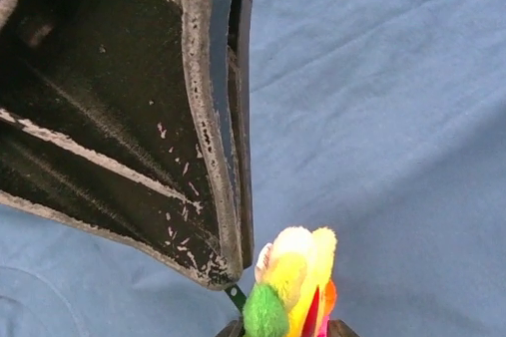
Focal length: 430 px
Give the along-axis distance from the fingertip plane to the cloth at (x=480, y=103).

I'd say 133 mm.

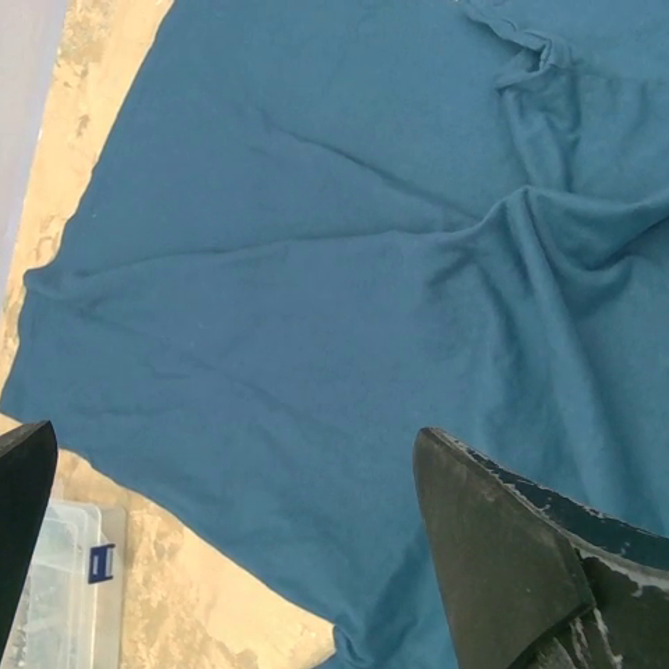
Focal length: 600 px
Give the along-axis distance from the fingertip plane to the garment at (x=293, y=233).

I'd say 265 mm.

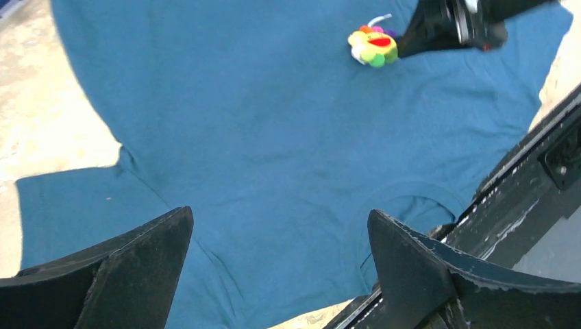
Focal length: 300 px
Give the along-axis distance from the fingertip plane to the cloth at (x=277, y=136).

I'd say 168 mm.

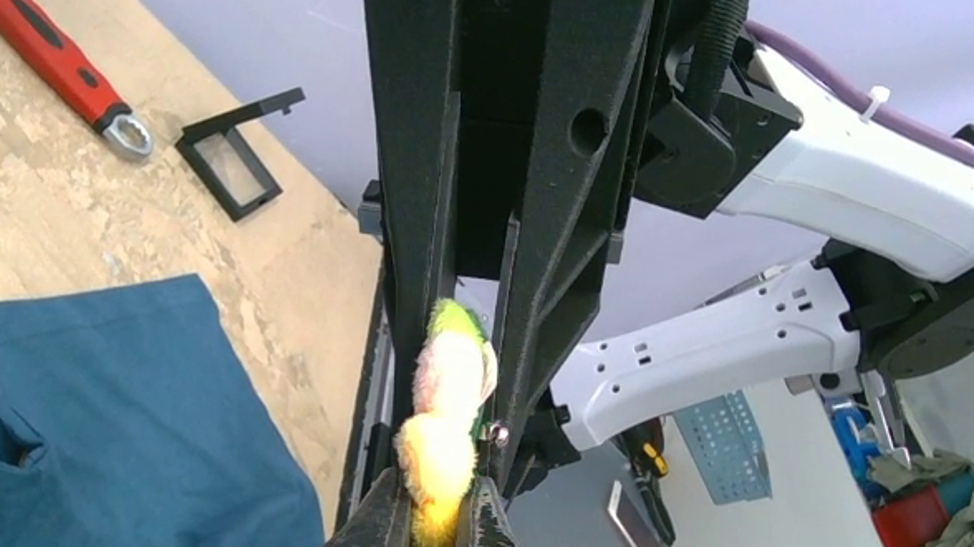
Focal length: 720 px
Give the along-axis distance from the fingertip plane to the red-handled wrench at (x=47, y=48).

I'd say 355 mm.

